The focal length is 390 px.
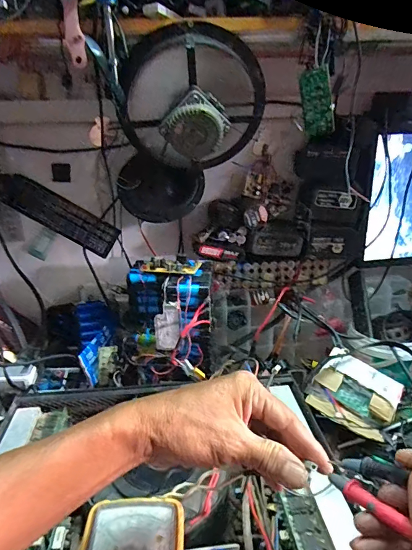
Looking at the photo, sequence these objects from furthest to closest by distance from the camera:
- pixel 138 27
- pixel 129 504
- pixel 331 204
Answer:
pixel 331 204 > pixel 138 27 > pixel 129 504

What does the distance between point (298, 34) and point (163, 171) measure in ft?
1.026

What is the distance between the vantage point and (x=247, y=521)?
0.434 meters

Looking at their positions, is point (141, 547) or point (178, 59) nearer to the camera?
point (141, 547)

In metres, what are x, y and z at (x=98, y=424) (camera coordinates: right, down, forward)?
(-0.078, 0.108, 0.286)

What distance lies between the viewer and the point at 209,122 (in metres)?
0.565

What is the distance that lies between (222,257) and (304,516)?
0.479 meters

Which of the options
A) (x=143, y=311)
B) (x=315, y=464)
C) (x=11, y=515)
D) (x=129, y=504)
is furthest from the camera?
(x=143, y=311)

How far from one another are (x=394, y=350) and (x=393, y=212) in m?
0.276

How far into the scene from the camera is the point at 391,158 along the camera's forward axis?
0.777 m

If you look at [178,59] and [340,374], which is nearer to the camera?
[178,59]

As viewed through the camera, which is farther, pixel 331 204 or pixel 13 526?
pixel 331 204

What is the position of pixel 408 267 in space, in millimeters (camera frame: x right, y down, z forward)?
(447, -16, 870)

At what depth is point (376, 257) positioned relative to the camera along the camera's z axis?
822 millimetres

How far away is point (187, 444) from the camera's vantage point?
28.9 cm

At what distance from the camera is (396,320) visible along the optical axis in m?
0.760

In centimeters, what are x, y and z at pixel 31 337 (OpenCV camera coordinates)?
(-34.5, 12.4, 77.8)

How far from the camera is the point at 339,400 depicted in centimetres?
69.1

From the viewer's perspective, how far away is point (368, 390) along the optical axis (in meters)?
0.666

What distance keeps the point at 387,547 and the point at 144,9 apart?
633 millimetres

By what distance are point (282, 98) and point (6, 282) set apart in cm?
66.5

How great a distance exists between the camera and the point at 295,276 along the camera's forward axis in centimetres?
83.6

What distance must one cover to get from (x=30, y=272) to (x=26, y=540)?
0.618 meters
